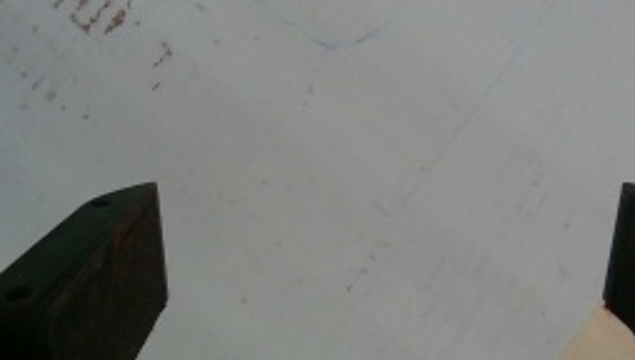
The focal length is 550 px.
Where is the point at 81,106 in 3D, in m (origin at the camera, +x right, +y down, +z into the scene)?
(-0.125, -0.039, 0.292)

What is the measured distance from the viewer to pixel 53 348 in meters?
0.06

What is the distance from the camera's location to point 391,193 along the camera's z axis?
0.958 ft

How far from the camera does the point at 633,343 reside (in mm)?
288

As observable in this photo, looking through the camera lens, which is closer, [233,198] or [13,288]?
[13,288]

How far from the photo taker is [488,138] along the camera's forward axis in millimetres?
298

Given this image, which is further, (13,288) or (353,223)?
(353,223)

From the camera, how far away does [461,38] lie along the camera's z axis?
1.000 feet

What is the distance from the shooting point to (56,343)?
0.07 m

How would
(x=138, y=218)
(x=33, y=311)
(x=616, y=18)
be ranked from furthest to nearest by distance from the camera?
1. (x=616, y=18)
2. (x=138, y=218)
3. (x=33, y=311)

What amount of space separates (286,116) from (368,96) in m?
0.05

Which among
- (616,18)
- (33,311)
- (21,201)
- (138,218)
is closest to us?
(33,311)

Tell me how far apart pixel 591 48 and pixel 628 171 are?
0.240 feet

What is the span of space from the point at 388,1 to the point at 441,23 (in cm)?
3.2

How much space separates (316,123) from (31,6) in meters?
0.17

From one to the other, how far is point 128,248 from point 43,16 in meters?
0.27

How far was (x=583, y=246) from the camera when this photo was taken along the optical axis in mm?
292

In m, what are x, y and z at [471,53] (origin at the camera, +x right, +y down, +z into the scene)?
(0.087, -0.071, 0.304)

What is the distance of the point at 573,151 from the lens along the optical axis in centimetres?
29.9

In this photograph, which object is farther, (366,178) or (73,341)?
(366,178)

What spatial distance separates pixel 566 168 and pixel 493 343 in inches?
4.10

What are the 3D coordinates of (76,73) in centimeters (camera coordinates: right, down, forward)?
(-12.9, -5.7, 29.4)

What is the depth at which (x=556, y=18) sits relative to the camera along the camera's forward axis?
0.31m
